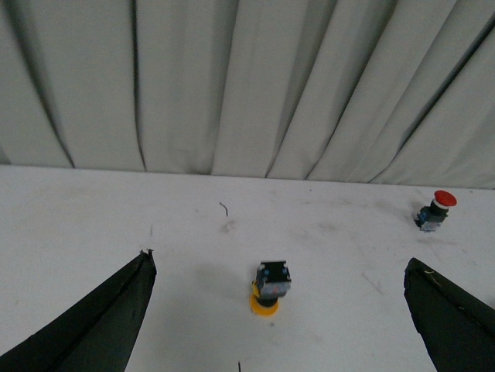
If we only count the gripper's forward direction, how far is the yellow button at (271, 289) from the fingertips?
6.9 inches more.
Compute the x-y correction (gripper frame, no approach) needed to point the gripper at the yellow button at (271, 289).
You'd move 0.7 inches right and 8.3 inches down.
